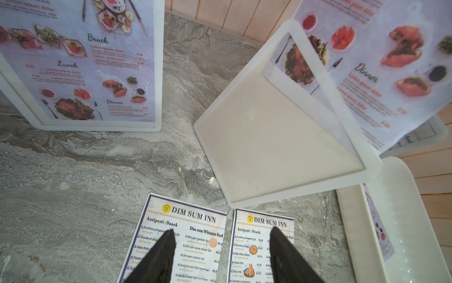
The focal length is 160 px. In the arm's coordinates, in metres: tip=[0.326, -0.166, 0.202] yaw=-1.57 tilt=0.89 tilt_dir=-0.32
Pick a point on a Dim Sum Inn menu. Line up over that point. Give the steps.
Dim Sum Inn menu: at (196, 223)
Where the gripper would land: (180, 218)
Error right in the picture ≈ 0.028 m
Error up in the picture ≈ -0.007 m
Picture right, in the arm's axes = (cos(yaw), sin(yaw)) = (cos(-1.57), sin(-1.57)) = (0.001, -1.000)
Picture up, in the arm's axes = (-sin(yaw), cos(yaw)) = (1.000, 0.001)
Move = error right × picture right + error up × picture up = 0.028 × (0.001, -1.000) + (-0.007) × (1.000, 0.001) = (-0.007, -0.028) m
Goal = tip + move = (0.326, -0.166) + (-0.007, -0.028) = (0.319, -0.194) m
Length of the move = √((-0.007)² + (-0.028)²) = 0.029 m
Lined up before moving (within 0.02 m)? 0.029 ≥ 0.02, so no
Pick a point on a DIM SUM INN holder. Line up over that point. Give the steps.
DIM SUM INN holder: at (275, 157)
Where the gripper would land: (180, 218)
Error right in the picture ≈ 0.095 m
Error up in the picture ≈ 0.071 m
Picture right, in the arm's axes = (cos(yaw), sin(yaw)) = (cos(-1.57), sin(-1.57)) = (0.001, -1.000)
Picture up, in the arm's axes = (-sin(yaw), cos(yaw)) = (1.000, 0.001)
Move = error right × picture right + error up × picture up = 0.095 × (0.001, -1.000) + 0.071 × (1.000, 0.001) = (0.071, -0.095) m
Goal = tip + move = (0.326, -0.166) + (0.071, -0.095) = (0.397, -0.261) m
Length of the move = √(0.071² + (-0.095)²) = 0.119 m
Lined up before moving (within 0.02 m)? 0.119 ≥ 0.02, so no
